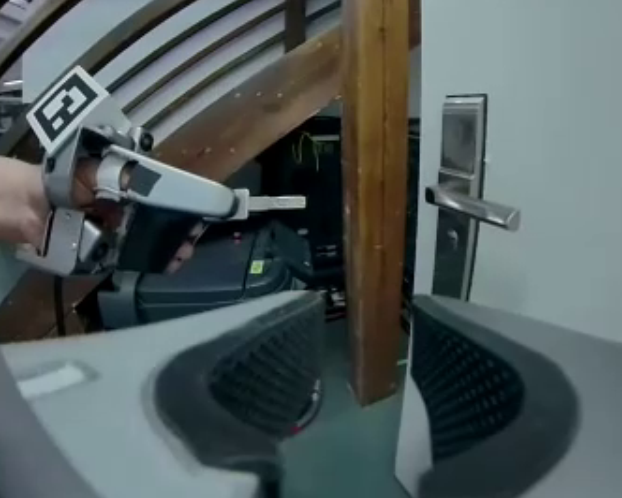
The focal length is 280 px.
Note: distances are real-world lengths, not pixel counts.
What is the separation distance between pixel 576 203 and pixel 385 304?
2.536ft

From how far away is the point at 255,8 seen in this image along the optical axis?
1.522 meters

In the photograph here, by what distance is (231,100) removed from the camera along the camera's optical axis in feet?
2.289

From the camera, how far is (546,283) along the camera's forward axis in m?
0.253

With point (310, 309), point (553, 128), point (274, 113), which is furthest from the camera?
point (274, 113)

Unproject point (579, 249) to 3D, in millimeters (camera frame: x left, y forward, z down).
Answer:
(-253, 206, 21)

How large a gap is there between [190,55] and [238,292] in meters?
1.728

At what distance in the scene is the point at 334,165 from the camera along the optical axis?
4.132 feet

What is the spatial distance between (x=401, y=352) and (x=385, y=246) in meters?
0.550

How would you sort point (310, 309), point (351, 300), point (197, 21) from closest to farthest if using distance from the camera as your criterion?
point (310, 309)
point (351, 300)
point (197, 21)

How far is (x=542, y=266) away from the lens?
25.3 centimetres

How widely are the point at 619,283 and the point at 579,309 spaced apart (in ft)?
0.175

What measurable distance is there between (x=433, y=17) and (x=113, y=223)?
0.453m

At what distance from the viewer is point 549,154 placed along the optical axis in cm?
20.6

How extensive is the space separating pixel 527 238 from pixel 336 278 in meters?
1.245

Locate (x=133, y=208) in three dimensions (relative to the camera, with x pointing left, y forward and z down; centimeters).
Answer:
(14.3, 21.9, -2.5)

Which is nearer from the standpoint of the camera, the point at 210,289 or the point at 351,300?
the point at 210,289

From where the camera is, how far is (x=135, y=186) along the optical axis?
0.190 meters

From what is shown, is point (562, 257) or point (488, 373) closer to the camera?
point (488, 373)

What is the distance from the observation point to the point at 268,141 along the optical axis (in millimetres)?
774

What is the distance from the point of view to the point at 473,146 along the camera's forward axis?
0.946ft

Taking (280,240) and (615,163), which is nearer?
(615,163)

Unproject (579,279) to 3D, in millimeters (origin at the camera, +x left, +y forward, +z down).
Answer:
(-258, 214, 51)
